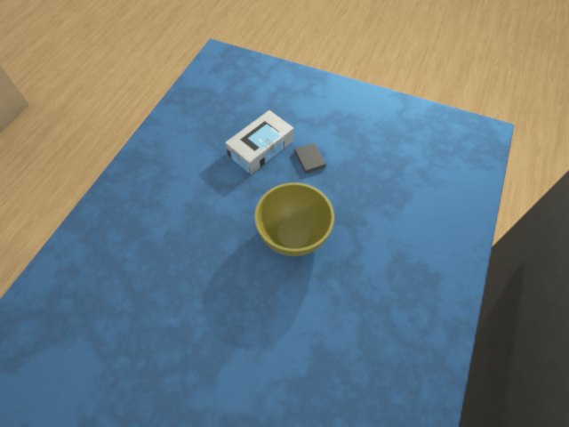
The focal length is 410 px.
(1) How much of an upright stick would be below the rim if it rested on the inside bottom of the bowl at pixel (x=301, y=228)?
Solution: about 2.6 in
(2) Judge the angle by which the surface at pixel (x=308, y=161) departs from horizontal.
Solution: about 0°
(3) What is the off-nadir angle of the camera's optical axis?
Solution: about 31°
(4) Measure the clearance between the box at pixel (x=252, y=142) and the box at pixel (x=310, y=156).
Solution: about 0.9 in
